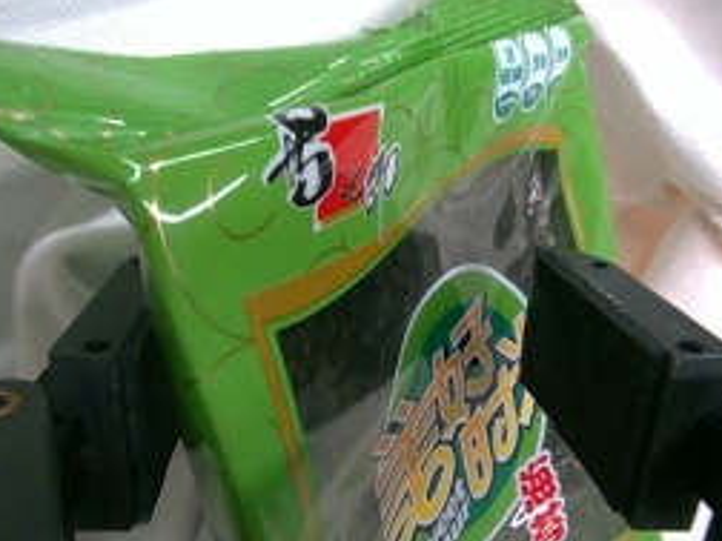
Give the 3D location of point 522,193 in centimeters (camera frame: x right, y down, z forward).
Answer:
(2.4, -1.2, 9.7)

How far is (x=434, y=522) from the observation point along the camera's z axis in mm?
97

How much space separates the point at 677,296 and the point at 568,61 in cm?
8.0

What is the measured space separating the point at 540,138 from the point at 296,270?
0.172 feet

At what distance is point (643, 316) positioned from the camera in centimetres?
8.2

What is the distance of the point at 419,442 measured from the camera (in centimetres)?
8.4

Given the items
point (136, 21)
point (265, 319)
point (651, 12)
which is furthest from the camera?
point (651, 12)

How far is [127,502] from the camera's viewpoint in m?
0.070

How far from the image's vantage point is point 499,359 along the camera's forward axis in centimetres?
9.5

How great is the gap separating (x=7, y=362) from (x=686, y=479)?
10.6cm

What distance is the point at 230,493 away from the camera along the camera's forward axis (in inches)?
2.53

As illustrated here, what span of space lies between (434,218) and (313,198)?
0.022m

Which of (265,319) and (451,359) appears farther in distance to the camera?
(451,359)

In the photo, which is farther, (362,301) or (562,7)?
(562,7)

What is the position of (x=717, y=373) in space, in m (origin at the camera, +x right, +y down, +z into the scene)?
(0.041, 0.012, 0.074)

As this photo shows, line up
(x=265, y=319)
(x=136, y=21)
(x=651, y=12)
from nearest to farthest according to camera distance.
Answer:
(x=265, y=319)
(x=136, y=21)
(x=651, y=12)

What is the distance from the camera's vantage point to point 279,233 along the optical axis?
6.3 cm

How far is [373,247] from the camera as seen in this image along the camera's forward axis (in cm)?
7.3

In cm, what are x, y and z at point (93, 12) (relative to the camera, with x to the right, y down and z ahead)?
(-3.5, -3.3, 7.9)

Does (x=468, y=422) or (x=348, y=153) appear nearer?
(x=348, y=153)

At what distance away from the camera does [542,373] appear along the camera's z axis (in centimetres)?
9.5

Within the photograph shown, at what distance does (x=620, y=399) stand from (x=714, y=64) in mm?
107

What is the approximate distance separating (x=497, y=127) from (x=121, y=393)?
0.062 m
